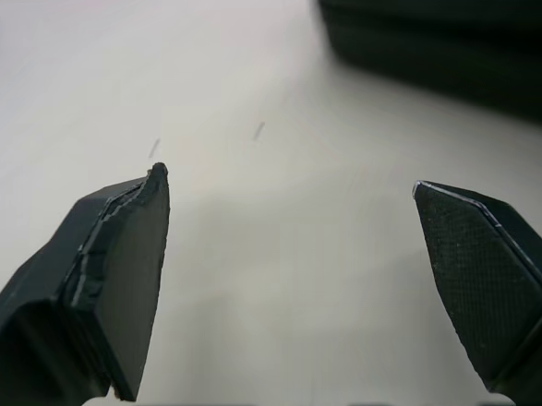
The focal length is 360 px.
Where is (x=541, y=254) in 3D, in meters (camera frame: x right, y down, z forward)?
(0.046, 0.009, 0.060)

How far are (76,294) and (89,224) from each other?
0.01m

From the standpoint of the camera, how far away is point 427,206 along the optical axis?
0.09 meters

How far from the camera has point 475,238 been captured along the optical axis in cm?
7.0

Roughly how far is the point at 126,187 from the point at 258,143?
7.2 cm

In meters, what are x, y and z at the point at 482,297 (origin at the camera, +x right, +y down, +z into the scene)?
(0.041, 0.019, 0.069)

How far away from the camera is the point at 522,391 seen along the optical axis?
0.199 ft

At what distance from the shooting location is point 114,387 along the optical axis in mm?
66

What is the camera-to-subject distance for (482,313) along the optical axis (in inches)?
2.73

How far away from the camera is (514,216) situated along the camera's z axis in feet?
0.22

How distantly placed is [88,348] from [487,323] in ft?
0.24

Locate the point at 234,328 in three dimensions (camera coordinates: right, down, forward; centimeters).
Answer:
(-1.0, 3.3, 9.6)

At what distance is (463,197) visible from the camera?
78 mm

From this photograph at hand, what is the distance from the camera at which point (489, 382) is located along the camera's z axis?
0.07 metres

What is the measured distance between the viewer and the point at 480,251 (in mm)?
68
